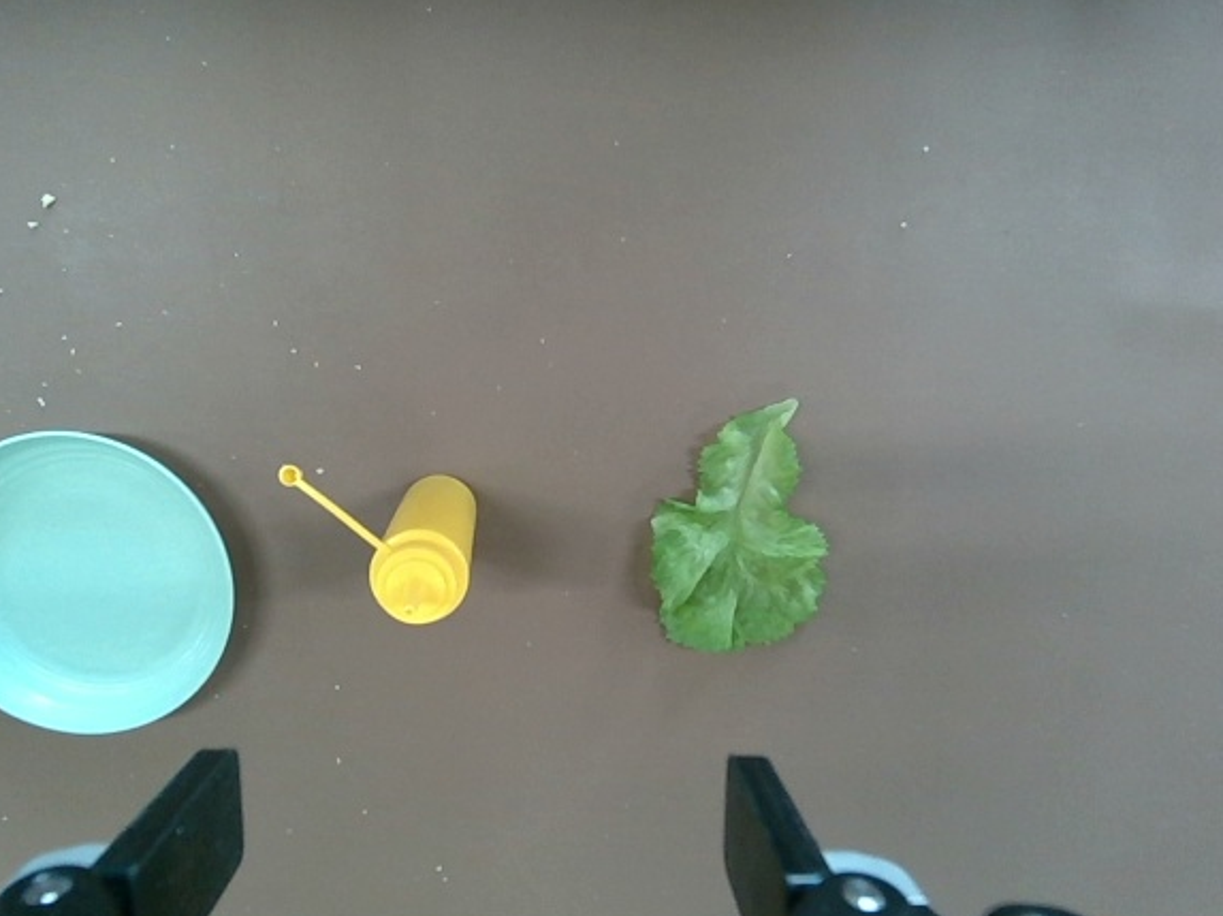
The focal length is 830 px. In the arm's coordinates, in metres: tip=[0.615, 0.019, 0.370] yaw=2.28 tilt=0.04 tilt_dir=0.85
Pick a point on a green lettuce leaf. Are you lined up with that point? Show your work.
Green lettuce leaf: at (737, 560)
Going straight down, the gripper lands at: (519, 478)
Offset right in the image ≈ 0.139 m
Offset up in the image ≈ -0.053 m
Image right, in the arm's axes = (cos(yaw), sin(yaw)) = (cos(2.28), sin(2.28)) = (-0.651, 0.759)
Image up, in the arm's axes = (-sin(yaw), cos(yaw)) = (-0.759, -0.651)
Move = offset right × image right + offset up × image up = 0.139 × (-0.651, 0.759) + (-0.053) × (-0.759, -0.651) = (-0.050, 0.140) m
Target = tip + move = (0.615, 0.019) + (-0.050, 0.140) = (0.565, 0.159) m
Length of the move = √((-0.050)² + 0.140²) = 0.149 m
Lined up (within 0.02 m)? 0.149 ≥ 0.02, so no
